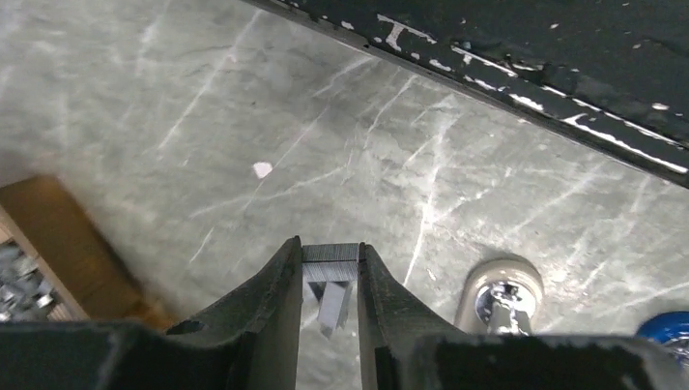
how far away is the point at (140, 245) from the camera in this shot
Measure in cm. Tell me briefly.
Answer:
Looking through the camera, the point at (140, 245) is about 25.3 centimeters away.
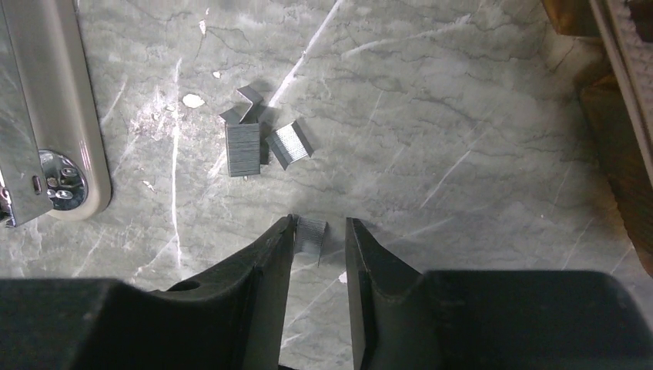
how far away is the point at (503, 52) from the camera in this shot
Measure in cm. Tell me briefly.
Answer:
Looking through the camera, the point at (503, 52) is about 12.2 centimeters away.
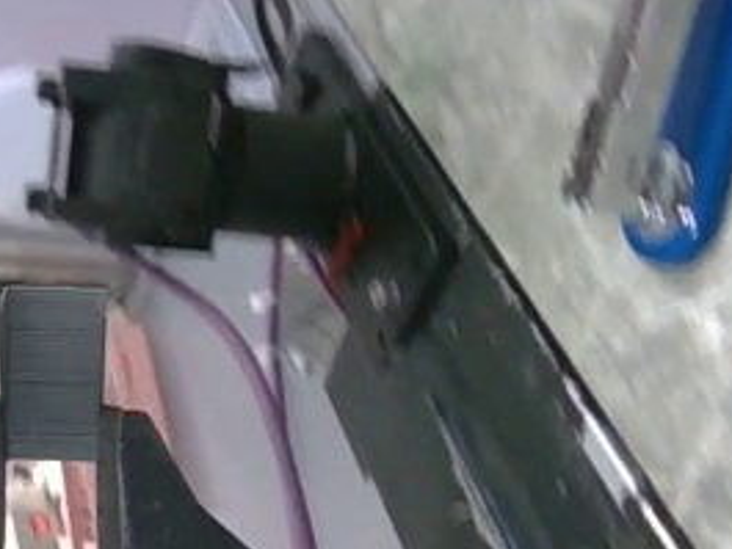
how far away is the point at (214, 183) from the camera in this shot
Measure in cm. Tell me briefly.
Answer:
Looking through the camera, the point at (214, 183) is about 51.7 centimeters away.
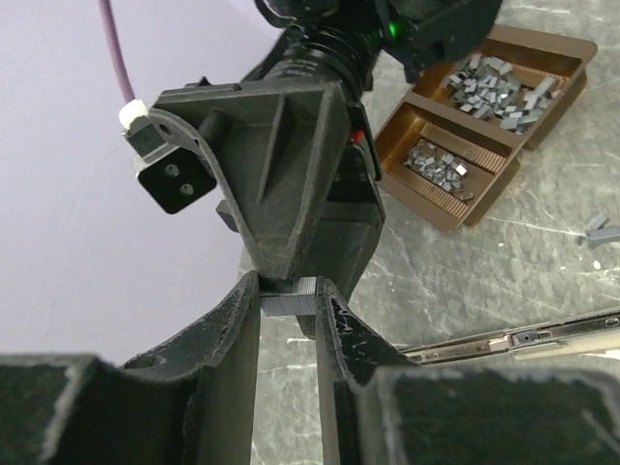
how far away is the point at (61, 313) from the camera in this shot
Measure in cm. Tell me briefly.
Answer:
Looking through the camera, the point at (61, 313) is about 56.7 centimeters away.
